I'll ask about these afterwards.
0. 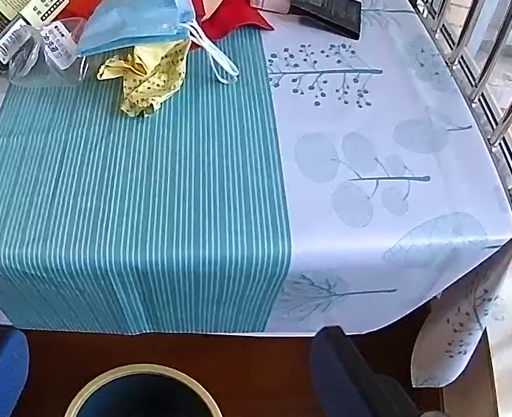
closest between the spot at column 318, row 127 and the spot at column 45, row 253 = spot at column 45, row 253
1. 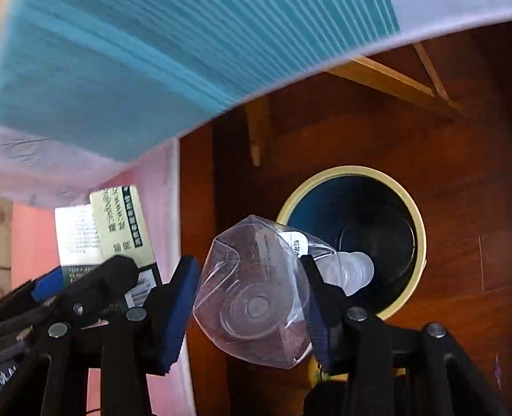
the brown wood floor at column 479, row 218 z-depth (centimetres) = 44
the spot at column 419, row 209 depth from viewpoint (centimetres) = 53
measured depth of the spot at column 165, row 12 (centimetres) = 8
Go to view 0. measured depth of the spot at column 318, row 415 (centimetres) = 84
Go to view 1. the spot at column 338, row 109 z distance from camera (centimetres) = 66
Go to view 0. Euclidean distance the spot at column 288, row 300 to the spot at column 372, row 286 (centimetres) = 7
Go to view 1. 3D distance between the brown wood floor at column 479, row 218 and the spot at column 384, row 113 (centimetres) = 34
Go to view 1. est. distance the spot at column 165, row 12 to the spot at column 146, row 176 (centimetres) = 46
